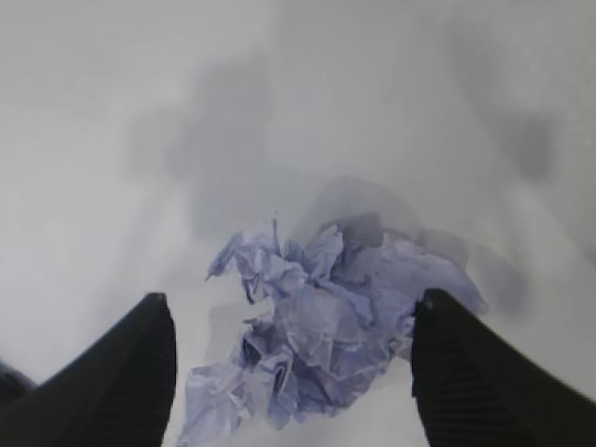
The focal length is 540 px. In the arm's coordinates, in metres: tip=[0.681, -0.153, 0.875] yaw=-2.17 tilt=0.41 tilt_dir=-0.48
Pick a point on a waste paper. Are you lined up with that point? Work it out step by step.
Waste paper: pixel (326, 329)
Spot straight below the gripper: (294, 278)
Error right in the picture ≈ 0.010 m
Error up in the picture ≈ -0.014 m
Picture right, in the arm's axes = (cos(yaw), sin(yaw)) = (cos(-2.17), sin(-2.17)) = (-0.564, -0.826)
Picture up, in the arm's axes = (-sin(yaw), cos(yaw)) = (0.826, -0.564)
Move = error right × picture right + error up × picture up = 0.010 × (-0.564, -0.826) + (-0.014) × (0.826, -0.564) = (-0.017, 0.000) m
New position = tip + move = (0.681, -0.153) + (-0.017, 0.000) = (0.664, -0.153) m
Distance to move = √((-0.017)² + 0.000²) = 0.017 m
Lined up (within 0.02 m)? 0.017 < 0.02, so yes
